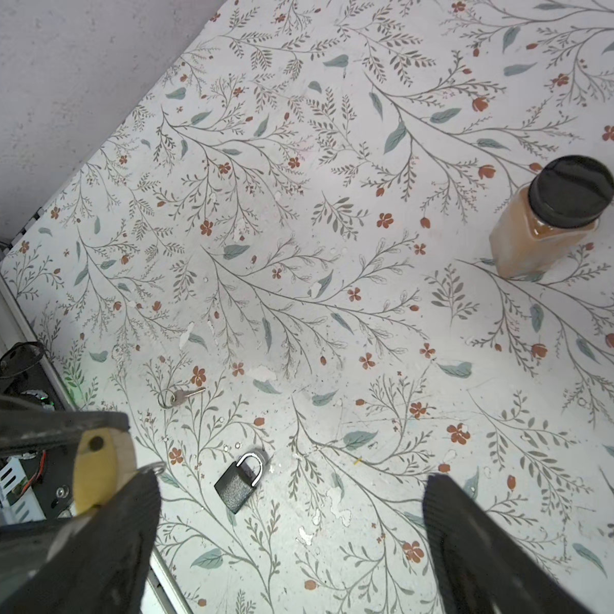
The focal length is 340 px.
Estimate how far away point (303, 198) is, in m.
0.39
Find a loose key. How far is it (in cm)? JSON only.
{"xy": [179, 396], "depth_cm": 36.7}
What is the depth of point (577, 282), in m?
0.29
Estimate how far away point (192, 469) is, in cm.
34.5
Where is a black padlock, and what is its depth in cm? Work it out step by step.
Pixel: (237, 482)
Edges: (223, 500), (260, 456)
Size in pixels = √((260 − 223)² + (500 − 456)²) = 57 px
Actual size ≈ 5.1 cm
Depth = focal length × actual size / size in pixels = 340 × 5.1 / 57 = 30.4 cm
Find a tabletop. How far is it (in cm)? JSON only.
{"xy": [390, 340], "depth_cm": 32.4}
